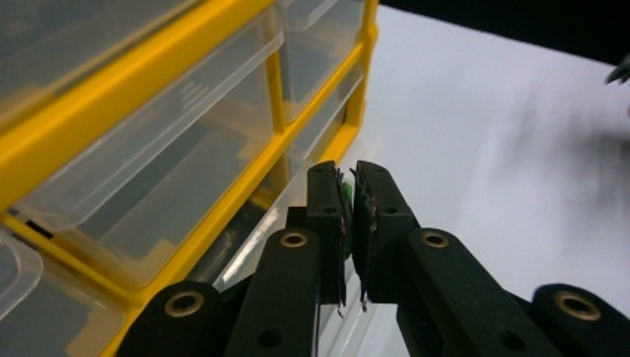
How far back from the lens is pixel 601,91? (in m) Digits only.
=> 0.418
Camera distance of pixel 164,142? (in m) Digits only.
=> 0.107
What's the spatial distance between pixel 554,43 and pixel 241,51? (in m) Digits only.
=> 0.582
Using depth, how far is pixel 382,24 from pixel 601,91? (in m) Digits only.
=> 0.309
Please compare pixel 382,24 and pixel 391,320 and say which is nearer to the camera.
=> pixel 391,320
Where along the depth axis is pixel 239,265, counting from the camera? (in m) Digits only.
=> 0.176
